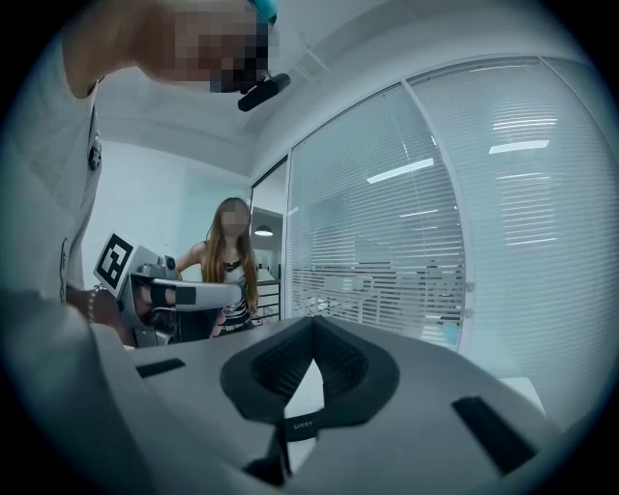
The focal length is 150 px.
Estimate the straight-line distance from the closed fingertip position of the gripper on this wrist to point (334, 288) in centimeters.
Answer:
73.4

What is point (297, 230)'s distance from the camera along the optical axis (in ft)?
3.559

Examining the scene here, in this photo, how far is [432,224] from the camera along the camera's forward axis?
19.01 inches

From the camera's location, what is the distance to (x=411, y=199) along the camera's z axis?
1.809 ft

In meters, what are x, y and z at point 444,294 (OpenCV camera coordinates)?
(0.495, 0.184, 0.419)

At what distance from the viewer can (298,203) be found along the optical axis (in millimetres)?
1110

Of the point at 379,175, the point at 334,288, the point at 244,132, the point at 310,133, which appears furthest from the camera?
the point at 244,132

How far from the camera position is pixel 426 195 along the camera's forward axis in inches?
19.96

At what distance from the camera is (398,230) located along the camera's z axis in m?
0.584

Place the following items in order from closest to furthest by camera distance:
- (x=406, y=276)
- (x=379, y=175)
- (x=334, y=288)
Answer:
(x=406, y=276) < (x=379, y=175) < (x=334, y=288)

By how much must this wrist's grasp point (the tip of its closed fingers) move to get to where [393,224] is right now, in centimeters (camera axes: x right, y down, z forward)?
(37.5, -14.4, 49.9)

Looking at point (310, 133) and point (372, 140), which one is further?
point (310, 133)

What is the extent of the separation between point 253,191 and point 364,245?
72.98 inches

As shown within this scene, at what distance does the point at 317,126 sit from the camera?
1034 mm

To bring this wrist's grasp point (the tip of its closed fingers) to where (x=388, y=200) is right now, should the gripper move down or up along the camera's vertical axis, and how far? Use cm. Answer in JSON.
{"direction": "up", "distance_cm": 26.3}

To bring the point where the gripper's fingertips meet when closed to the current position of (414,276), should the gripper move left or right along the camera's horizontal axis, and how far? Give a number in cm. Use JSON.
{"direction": "right", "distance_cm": 42.5}

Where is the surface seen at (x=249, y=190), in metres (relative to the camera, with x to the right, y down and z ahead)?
(-0.909, -0.791, 1.972)

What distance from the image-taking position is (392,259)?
1.946ft

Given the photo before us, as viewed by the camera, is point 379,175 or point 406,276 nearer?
point 406,276

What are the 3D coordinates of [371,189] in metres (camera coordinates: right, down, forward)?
(0.311, -0.288, 0.695)

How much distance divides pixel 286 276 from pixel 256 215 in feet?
4.866

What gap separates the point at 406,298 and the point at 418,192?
17.77 inches

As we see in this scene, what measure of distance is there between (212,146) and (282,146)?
119.3 cm

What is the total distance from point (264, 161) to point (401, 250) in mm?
1833

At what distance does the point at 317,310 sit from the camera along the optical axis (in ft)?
2.850

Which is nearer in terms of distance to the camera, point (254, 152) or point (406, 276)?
point (406, 276)

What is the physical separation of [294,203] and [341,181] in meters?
0.445
